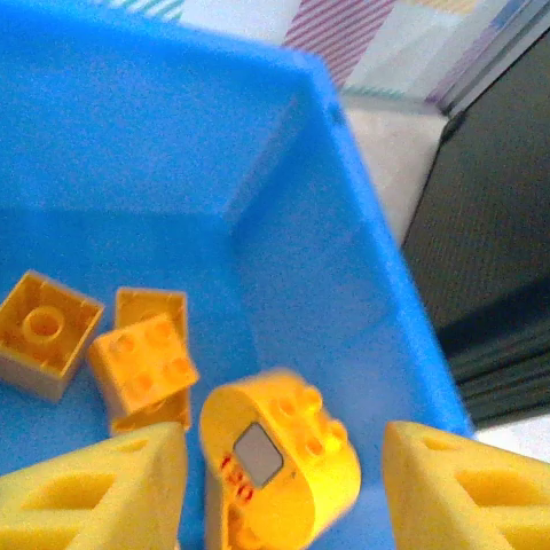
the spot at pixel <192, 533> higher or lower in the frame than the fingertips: Lower.
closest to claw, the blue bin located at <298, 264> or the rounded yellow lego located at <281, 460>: The rounded yellow lego.
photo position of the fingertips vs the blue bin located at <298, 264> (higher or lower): Lower.
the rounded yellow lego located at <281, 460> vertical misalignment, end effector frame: 0.052 m down.
